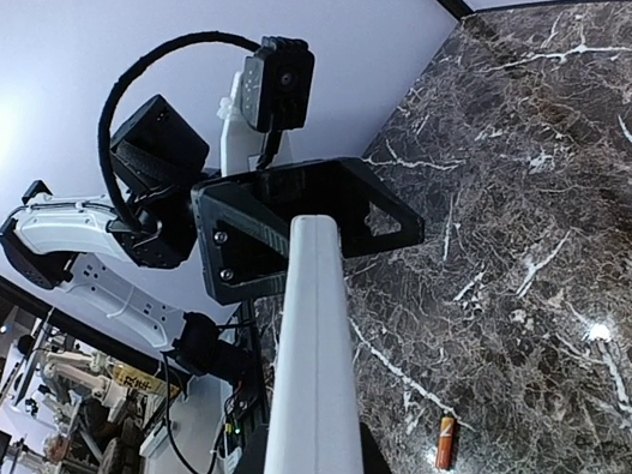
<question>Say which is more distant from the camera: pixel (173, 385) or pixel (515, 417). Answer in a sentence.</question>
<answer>Ranking pixel (173, 385) and pixel (515, 417) by depth, the farther comes out as pixel (173, 385).</answer>
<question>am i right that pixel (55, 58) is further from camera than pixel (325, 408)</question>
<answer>Yep</answer>
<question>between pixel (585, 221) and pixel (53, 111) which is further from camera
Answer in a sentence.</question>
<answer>Comparing pixel (585, 221) with pixel (53, 111), the object at greater depth is pixel (53, 111).</answer>
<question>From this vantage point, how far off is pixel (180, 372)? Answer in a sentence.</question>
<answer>Looking through the camera, pixel (180, 372) is about 35.1 inches away.</answer>
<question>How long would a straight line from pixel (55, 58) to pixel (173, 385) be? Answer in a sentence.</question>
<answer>The straight-line distance between pixel (55, 58) and pixel (173, 385) is 30.0 inches.</answer>
